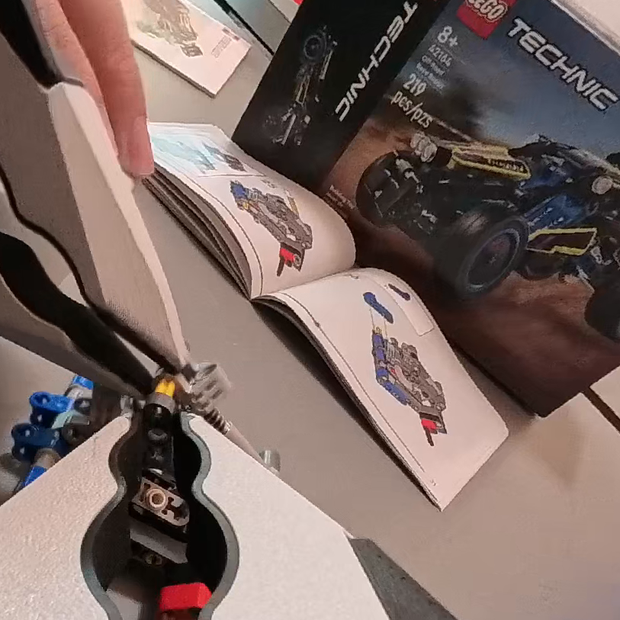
Prompt: Could you work out the distance between the spot at column 608, row 459 and the spot at column 341, row 271? [millimetres]
Response: 204 mm

Prompt: Could you work out the distance between the spot at column 86, row 416 and the spot at column 481, row 575? [millimetres]
Response: 193 mm

Prompt: Could you work out the distance between the spot at column 609, row 107 and the spot at column 279, row 351? [millimetres]
Response: 184 mm

